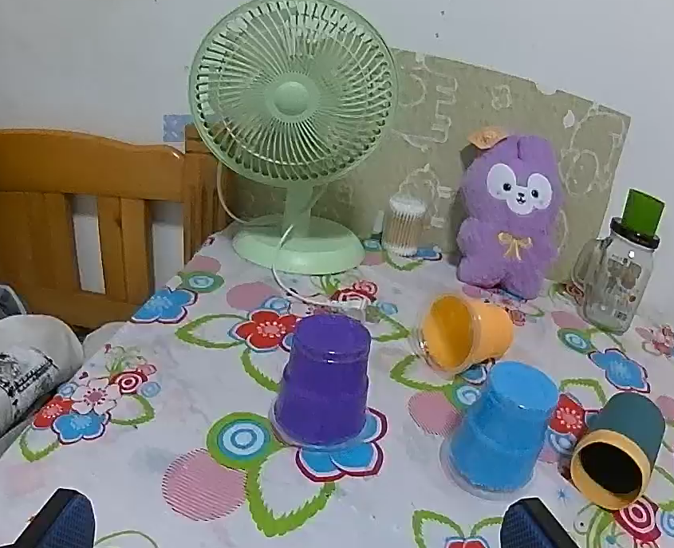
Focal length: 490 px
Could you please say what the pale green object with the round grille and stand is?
It is an electric fan.

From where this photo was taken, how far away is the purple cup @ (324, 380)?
31.5 cm

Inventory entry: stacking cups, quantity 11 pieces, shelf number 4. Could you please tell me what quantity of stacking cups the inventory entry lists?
The entry lists 11 pieces.

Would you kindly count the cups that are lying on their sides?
Two cups

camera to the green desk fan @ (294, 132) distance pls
48.8 cm

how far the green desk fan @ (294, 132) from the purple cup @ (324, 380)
27.8 cm

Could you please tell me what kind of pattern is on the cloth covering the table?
Colorful flowers and circles

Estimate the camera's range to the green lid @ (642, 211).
53.2 cm

